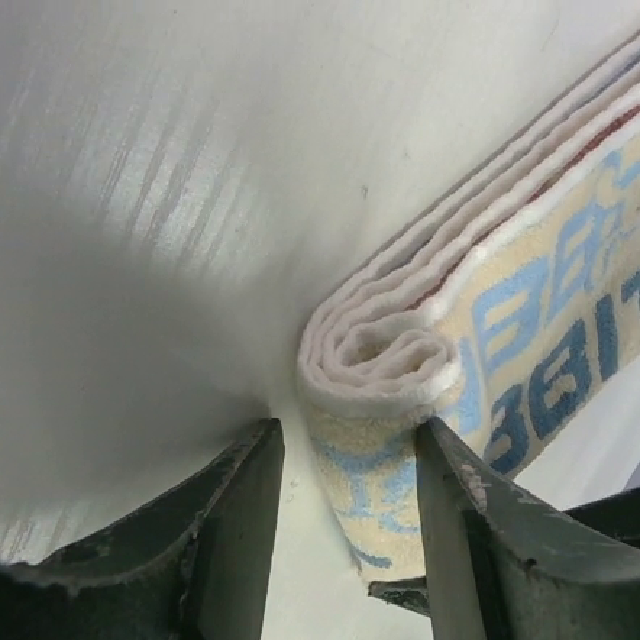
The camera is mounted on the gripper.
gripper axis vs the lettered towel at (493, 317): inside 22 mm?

no

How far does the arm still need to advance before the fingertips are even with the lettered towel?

38 mm ahead.

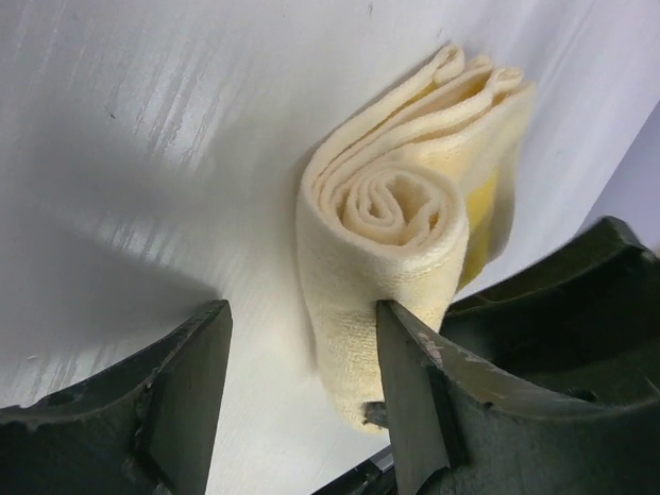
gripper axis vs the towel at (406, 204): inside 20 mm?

no

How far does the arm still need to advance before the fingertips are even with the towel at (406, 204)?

28 mm ahead.

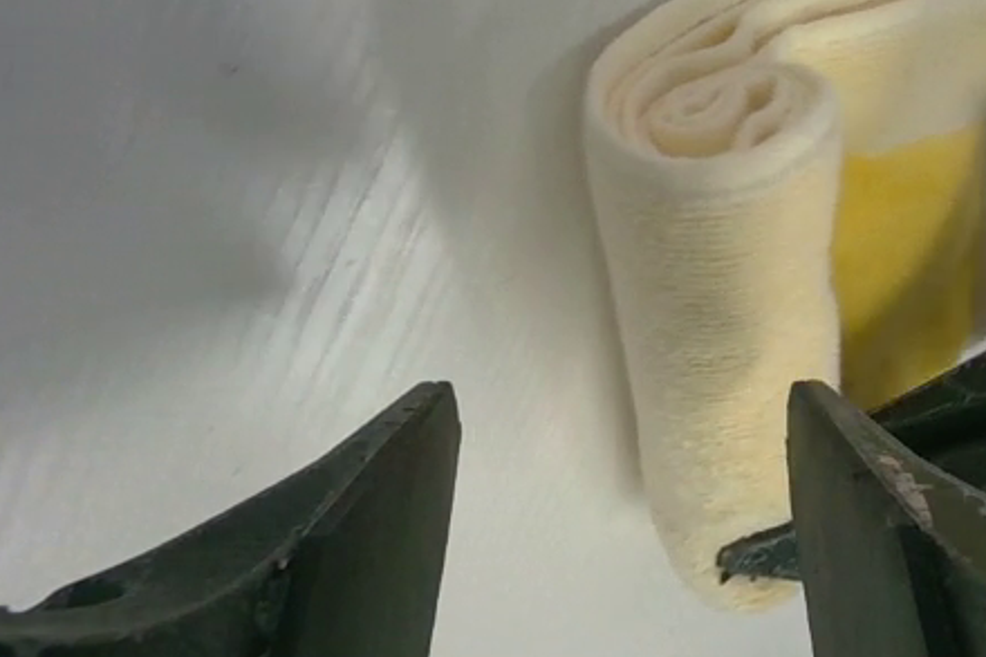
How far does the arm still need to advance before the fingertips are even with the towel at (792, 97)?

45 mm ahead.

